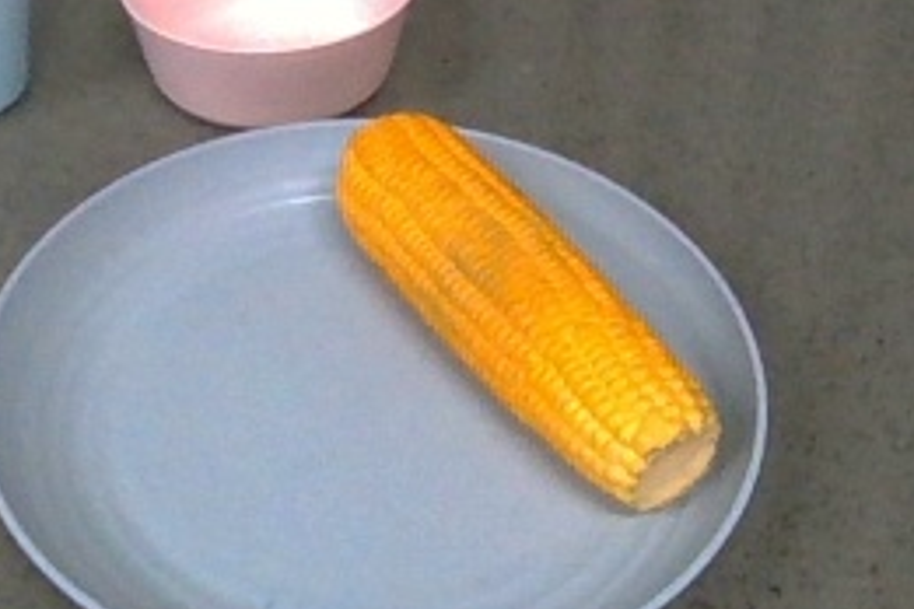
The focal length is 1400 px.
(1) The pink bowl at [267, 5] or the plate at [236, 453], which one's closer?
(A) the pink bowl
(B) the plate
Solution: (B) the plate
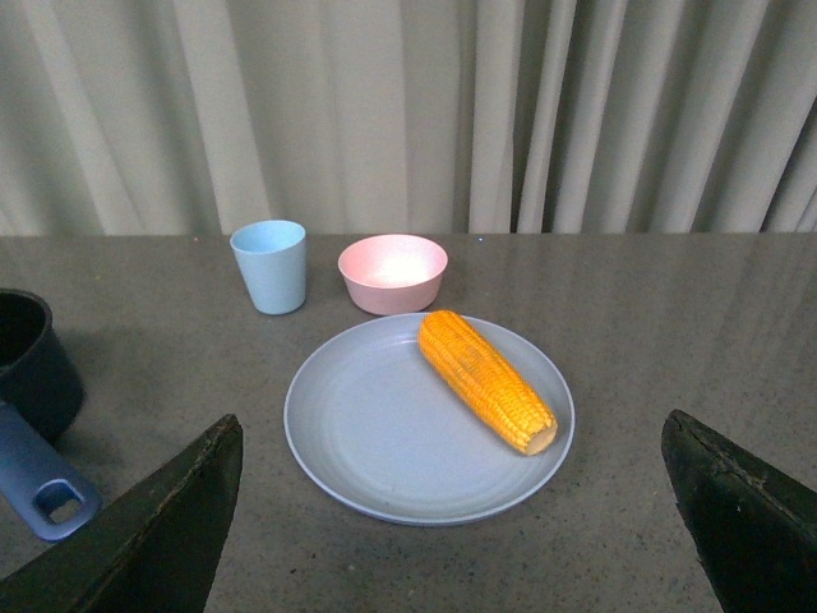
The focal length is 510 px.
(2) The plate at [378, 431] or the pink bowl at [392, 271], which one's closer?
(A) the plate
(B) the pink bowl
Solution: (A) the plate
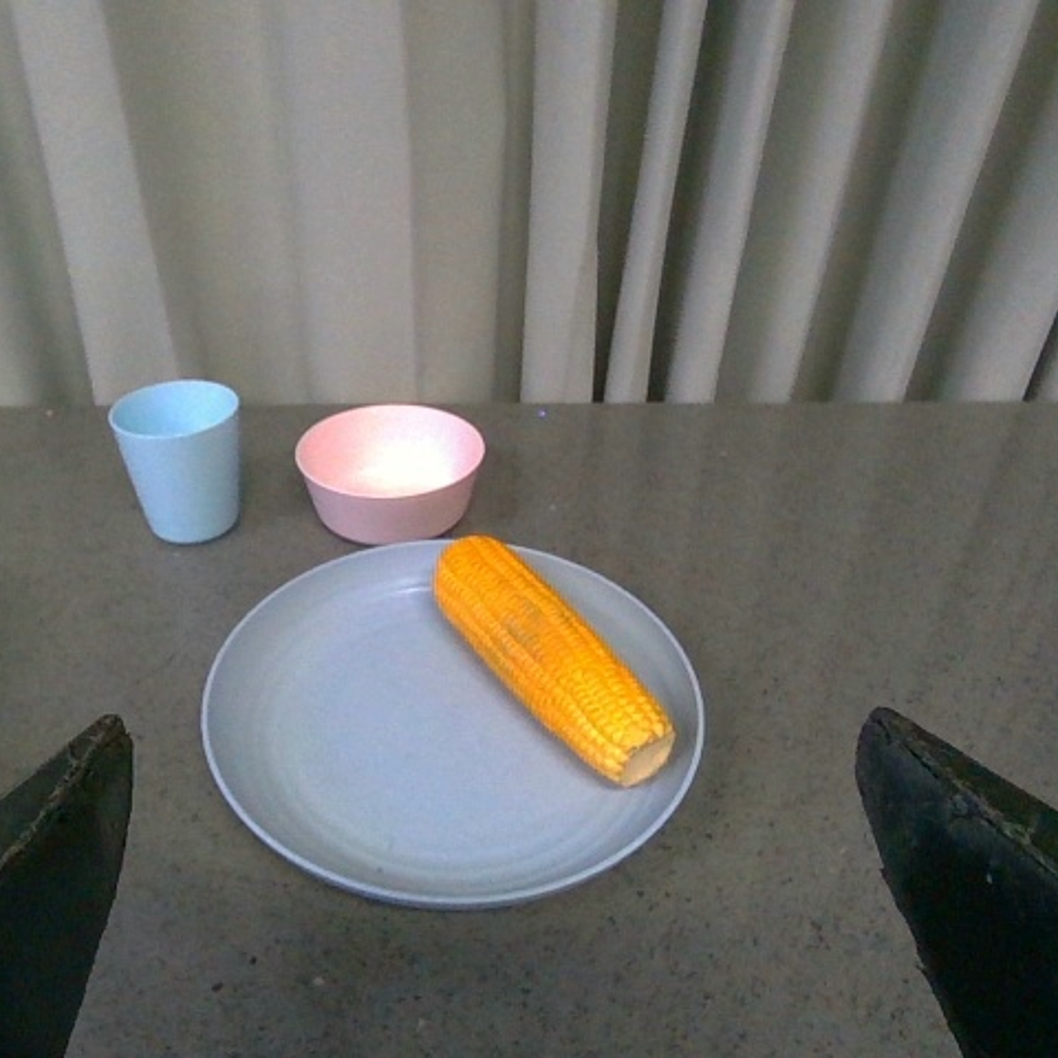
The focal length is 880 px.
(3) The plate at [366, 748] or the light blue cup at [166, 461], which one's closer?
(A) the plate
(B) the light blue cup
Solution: (A) the plate
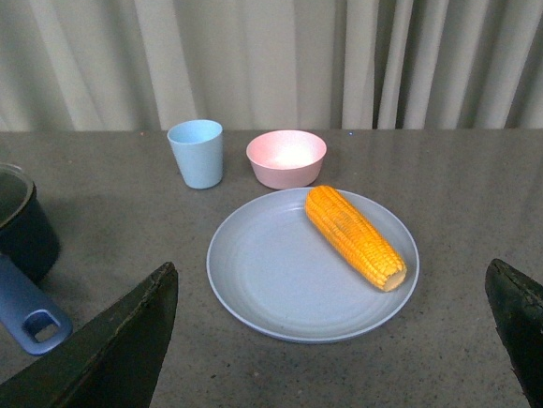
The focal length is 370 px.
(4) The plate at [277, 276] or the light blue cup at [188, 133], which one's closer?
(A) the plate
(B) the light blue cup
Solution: (A) the plate
